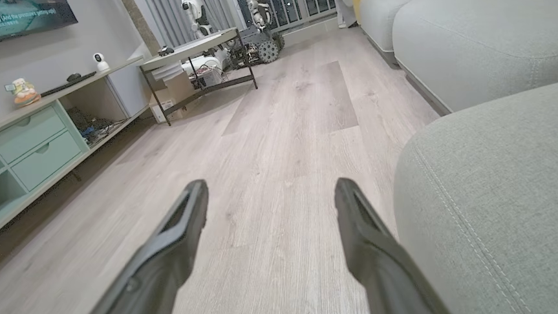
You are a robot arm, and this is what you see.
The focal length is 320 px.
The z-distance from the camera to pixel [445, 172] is 0.388 m.
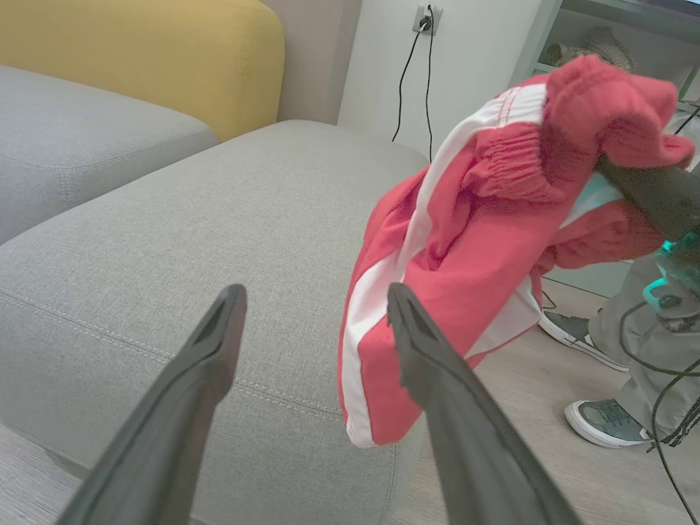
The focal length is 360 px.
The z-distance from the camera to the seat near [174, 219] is 0.477 m.
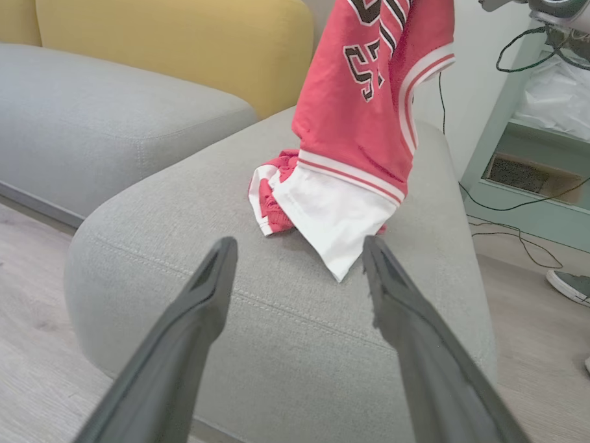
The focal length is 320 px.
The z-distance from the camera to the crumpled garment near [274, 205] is 0.389 m.
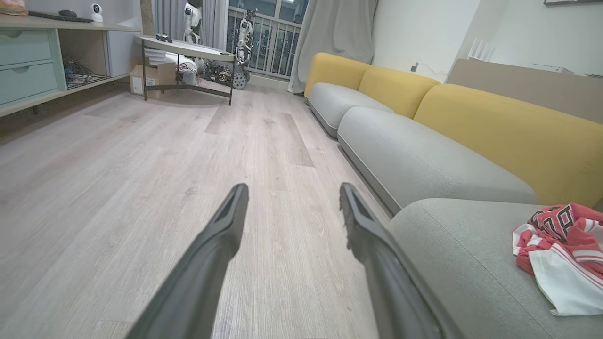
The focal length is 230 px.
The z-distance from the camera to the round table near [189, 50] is 1.728 m.
